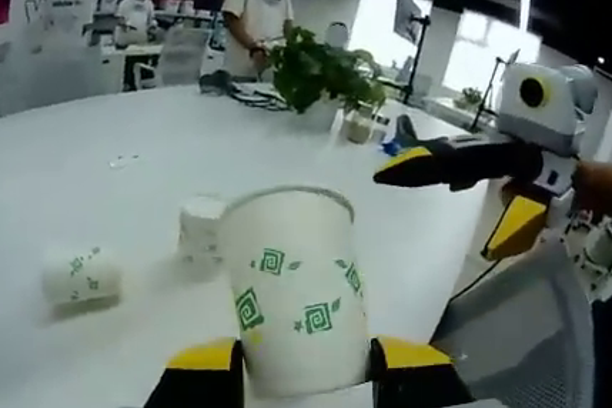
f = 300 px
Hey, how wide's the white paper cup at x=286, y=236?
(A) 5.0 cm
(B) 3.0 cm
A

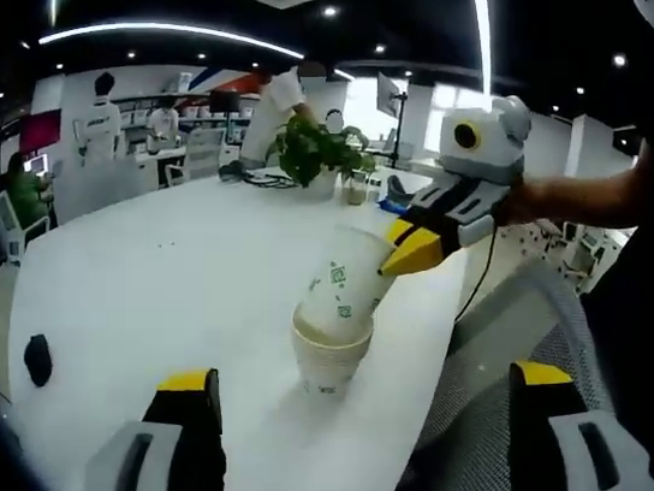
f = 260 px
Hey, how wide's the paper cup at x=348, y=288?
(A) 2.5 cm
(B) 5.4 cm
B

